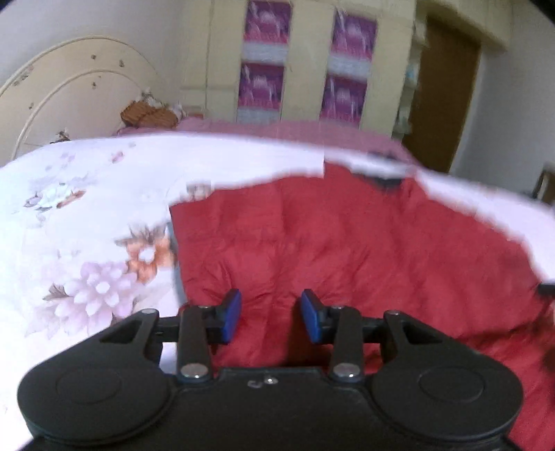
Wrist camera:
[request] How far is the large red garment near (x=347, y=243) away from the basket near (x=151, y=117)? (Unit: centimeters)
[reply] A straight line from the large red garment near (x=347, y=243) to the basket near (x=151, y=117) would be 169.3 cm long.
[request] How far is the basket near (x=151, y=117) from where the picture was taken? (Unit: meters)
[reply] The distance from the camera to the basket near (x=151, y=117) is 1.435 m.
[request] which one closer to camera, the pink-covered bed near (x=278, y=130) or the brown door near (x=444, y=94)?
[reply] Looking at the pink-covered bed near (x=278, y=130) and the brown door near (x=444, y=94), the camera sits closer to the pink-covered bed.
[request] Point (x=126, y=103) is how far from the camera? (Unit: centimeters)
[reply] From the lens, point (x=126, y=103) is about 132.7 cm away.
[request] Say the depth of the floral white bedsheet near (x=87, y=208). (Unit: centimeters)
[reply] Seen from the camera, the floral white bedsheet near (x=87, y=208) lies at a depth of 26.7 cm.
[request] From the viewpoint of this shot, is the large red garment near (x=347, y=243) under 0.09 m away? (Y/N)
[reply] N
